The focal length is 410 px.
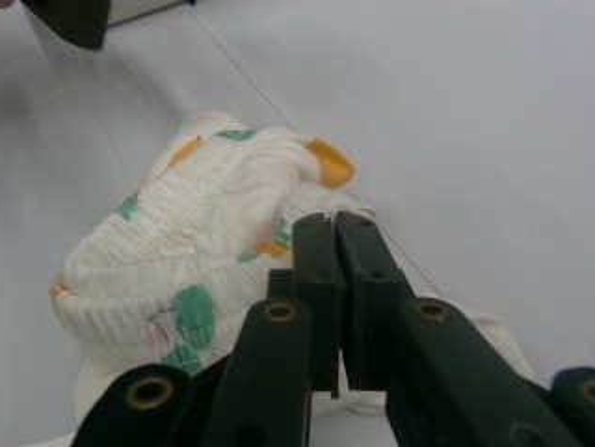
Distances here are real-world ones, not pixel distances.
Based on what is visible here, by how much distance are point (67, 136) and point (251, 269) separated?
0.185 m

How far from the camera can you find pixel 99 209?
0.203m

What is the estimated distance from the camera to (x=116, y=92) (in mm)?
257

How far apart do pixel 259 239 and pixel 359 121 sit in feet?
0.418

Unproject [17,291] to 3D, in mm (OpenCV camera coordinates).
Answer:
(-126, 30, 179)

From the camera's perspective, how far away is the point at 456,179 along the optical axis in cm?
20.0

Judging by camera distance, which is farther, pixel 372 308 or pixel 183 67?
pixel 183 67

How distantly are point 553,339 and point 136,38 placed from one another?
31.1 centimetres

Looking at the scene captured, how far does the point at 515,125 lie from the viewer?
0.716 feet

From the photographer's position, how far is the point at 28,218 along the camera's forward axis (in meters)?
0.202

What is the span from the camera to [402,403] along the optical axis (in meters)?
0.071

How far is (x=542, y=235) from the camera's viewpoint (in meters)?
0.179

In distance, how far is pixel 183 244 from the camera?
0.130m

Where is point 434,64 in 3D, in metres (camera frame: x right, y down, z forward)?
(0.086, -0.100, 0.254)

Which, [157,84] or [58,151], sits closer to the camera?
[58,151]

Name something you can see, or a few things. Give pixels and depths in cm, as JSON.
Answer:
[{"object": "cloth", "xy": [198, 269], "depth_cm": 11.4}]

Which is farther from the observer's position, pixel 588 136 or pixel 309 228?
pixel 588 136

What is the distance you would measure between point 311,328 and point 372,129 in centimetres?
17.6
